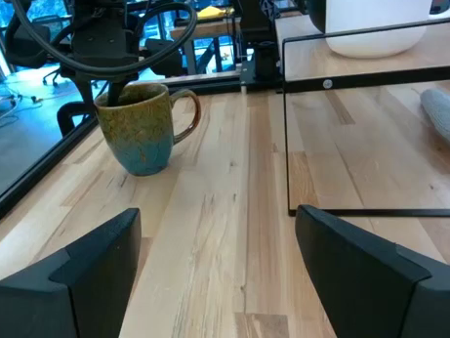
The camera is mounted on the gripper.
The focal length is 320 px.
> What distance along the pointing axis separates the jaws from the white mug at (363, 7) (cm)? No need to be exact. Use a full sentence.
Depth-wise, along the approach, the white mug at (363, 7) lies in front of the fingers by 21 centimeters.
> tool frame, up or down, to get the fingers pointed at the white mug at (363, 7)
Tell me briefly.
It's up.
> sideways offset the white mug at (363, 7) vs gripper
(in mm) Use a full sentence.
The side offset from the fingertips to the white mug at (363, 7) works out to 144 millimeters right.
